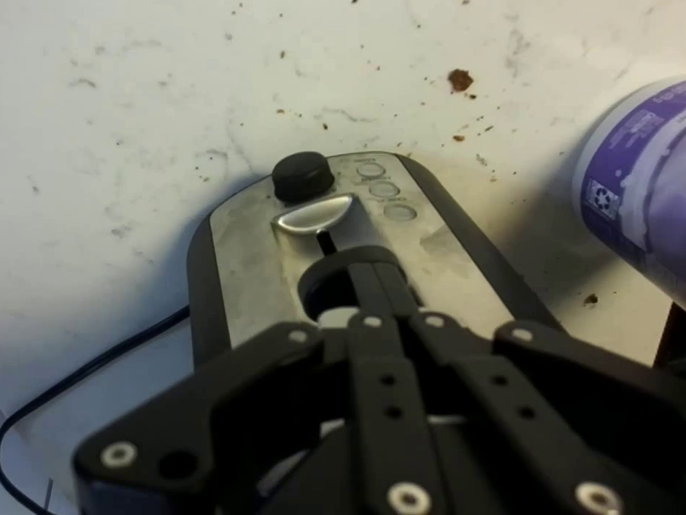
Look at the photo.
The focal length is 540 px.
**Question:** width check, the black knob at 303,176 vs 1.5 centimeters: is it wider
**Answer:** Yes

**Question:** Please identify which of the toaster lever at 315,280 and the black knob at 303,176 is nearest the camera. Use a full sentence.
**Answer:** In the depth comparison of the toaster lever at 315,280 and the black knob at 303,176, the closer one is the toaster lever.

